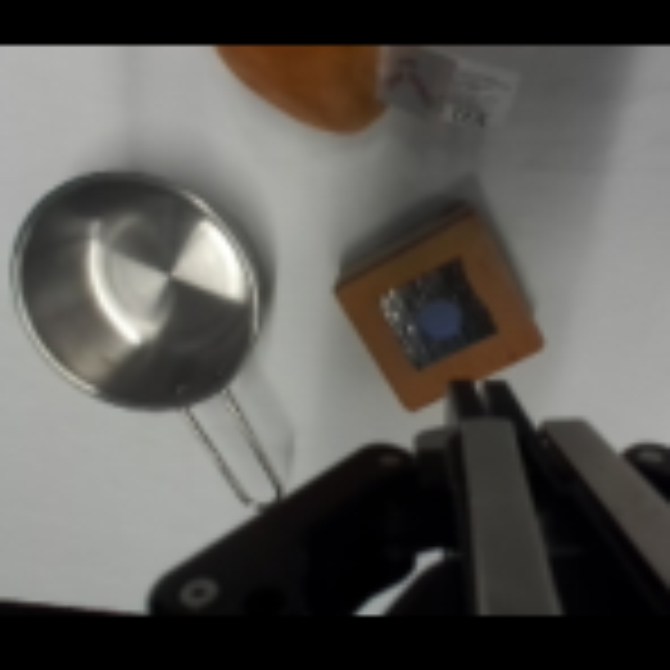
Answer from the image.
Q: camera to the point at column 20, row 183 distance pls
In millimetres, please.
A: roughly 343 millimetres
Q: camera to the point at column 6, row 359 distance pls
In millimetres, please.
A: roughly 386 millimetres
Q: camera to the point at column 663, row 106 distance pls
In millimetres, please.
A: roughly 291 millimetres
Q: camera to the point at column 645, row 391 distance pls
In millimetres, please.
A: roughly 348 millimetres
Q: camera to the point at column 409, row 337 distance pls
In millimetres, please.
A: roughly 311 millimetres
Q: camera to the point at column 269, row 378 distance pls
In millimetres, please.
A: roughly 371 millimetres
